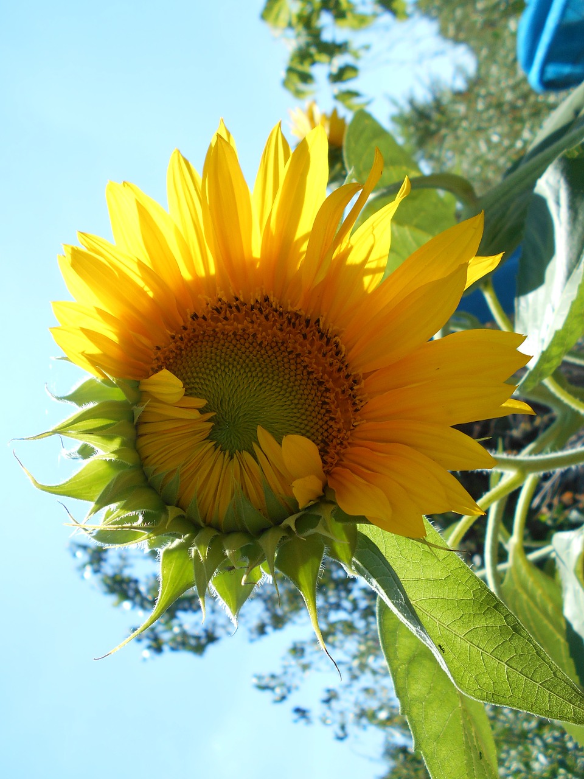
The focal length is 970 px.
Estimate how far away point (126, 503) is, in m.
0.362
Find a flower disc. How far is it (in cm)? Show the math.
Position in the image: (264, 376)
Endpoints: (173, 334), (355, 417)
Size in pixels = sqrt((355 - 173)**2 + (417 - 334)**2) = 200 px
True size ~ 8.2 cm
Distance = focal length * true size / size in pixels = 970 * 8.2 / 200 = 39.8 cm
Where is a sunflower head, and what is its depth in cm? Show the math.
Position in the image: (269, 372)
Endpoints: (86, 520), (479, 220)
Size in pixels = sqrt((479 - 86)**2 + (520 - 220)**2) = 494 px
True size ~ 19.2 cm
Distance = focal length * true size / size in pixels = 970 * 19.2 / 494 = 37.7 cm
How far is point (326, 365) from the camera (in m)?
0.396
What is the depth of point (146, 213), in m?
0.384
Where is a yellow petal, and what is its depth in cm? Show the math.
Position in the image: (294, 210)
Endpoints: (271, 289), (319, 126)
Size in pixels = sqrt((319 - 271)**2 + (289 - 126)**2) = 170 px
True size ~ 6.7 cm
Distance = focal length * true size / size in pixels = 970 * 6.7 / 170 = 38.2 cm
